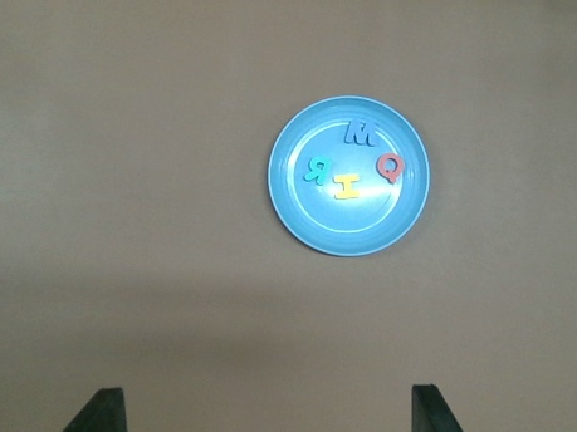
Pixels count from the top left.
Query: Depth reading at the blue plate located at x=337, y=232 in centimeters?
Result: Approx. 60.2 centimetres
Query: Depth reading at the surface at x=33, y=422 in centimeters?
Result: Approx. 61.7 centimetres
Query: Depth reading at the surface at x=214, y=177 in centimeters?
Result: Approx. 62.0 centimetres
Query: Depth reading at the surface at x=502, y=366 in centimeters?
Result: Approx. 59.3 centimetres
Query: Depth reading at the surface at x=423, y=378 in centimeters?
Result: Approx. 59.7 centimetres
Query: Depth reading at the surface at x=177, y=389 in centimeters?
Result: Approx. 61.0 centimetres
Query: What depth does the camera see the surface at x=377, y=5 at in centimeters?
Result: Approx. 61.8 centimetres
